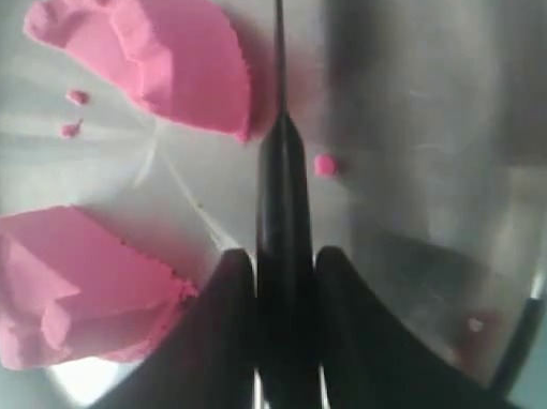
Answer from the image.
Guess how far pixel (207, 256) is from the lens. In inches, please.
6.4
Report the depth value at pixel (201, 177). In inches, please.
6.6
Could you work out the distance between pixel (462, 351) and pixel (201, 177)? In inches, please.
3.5
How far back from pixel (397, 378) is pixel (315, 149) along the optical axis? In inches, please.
2.9
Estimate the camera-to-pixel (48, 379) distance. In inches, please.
7.7
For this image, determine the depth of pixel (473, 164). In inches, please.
4.8
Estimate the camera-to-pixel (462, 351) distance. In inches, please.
4.8
